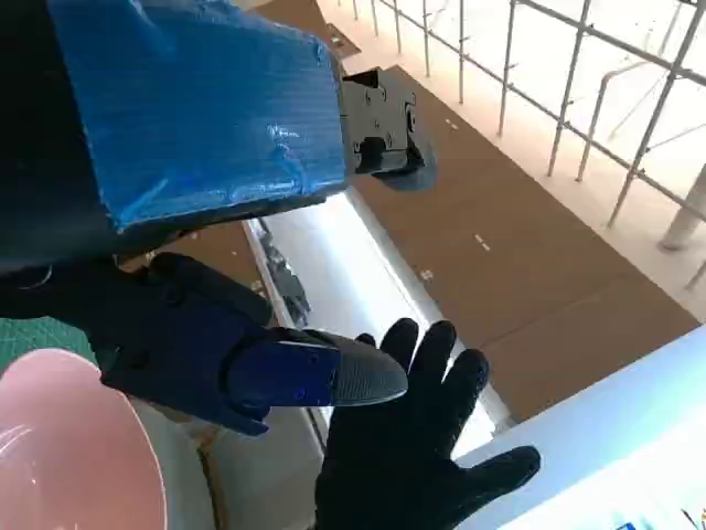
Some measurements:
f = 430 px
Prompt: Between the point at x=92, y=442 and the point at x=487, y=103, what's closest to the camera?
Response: the point at x=92, y=442

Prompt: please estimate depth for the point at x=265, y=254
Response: 8.7 feet

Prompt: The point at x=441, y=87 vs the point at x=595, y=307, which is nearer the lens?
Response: the point at x=595, y=307

